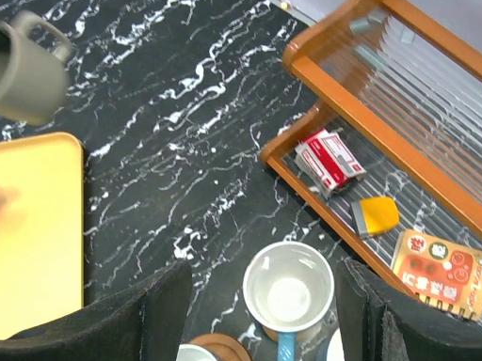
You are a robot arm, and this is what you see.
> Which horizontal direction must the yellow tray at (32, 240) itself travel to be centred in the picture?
Right.
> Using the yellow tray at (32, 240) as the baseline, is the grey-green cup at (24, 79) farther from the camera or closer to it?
Closer.
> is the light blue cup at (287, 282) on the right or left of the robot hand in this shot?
Right.
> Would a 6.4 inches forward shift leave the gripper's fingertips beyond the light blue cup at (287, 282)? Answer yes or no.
Yes.
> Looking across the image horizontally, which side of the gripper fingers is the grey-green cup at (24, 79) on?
Left.
